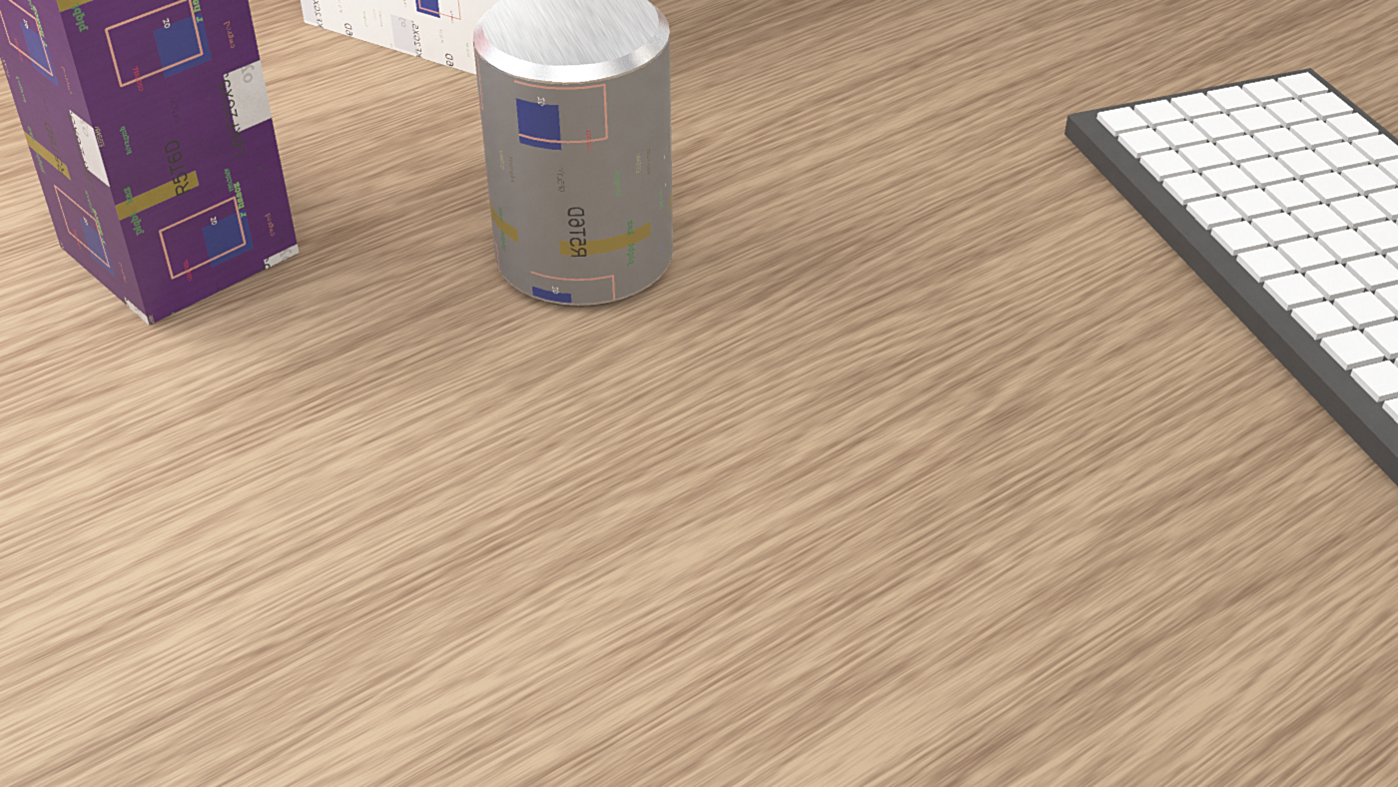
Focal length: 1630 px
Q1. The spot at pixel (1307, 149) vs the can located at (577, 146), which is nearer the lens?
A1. can located at (577, 146)

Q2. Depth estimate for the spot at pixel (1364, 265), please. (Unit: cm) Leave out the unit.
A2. 65.2

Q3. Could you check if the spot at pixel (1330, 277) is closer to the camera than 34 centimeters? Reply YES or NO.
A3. NO

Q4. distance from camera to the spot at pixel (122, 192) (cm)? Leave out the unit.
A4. 61.2

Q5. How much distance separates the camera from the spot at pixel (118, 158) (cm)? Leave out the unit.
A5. 60.3

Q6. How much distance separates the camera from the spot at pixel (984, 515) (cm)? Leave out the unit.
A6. 57.0

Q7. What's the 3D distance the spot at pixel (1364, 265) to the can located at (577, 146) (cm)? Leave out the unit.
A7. 31.7

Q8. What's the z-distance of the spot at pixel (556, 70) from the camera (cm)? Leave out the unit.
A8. 58.8

